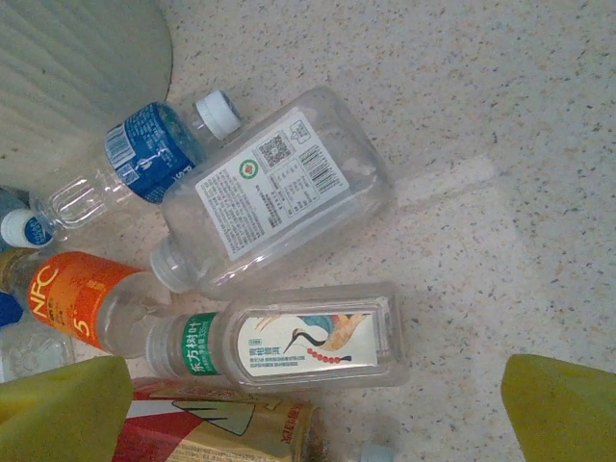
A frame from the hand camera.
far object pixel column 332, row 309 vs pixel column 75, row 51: Pixel column 75, row 51.
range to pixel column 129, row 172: 0.25 m.
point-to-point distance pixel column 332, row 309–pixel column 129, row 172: 0.17 m.
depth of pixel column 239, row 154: 0.24 m.
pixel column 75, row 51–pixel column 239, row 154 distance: 0.13 m.
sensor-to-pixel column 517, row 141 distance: 0.25 m.
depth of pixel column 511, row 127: 0.25 m.
